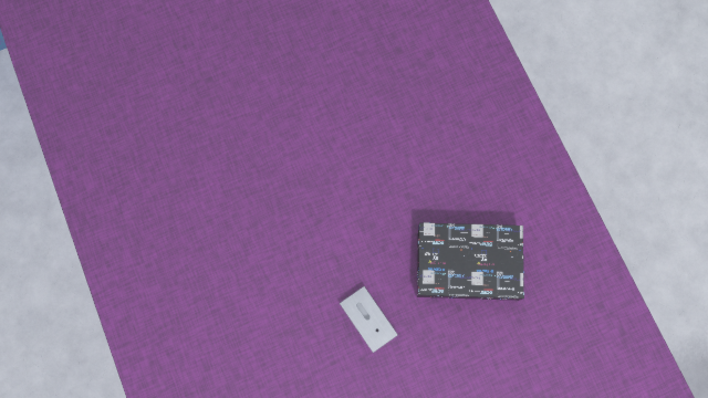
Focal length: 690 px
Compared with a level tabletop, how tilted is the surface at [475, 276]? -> 0 degrees
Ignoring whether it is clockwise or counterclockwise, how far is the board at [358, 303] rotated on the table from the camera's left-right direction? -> 55 degrees
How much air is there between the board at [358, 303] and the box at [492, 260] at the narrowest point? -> 5.3 cm
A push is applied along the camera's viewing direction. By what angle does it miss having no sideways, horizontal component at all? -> 12 degrees
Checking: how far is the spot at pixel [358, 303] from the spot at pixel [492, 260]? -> 19.8 cm
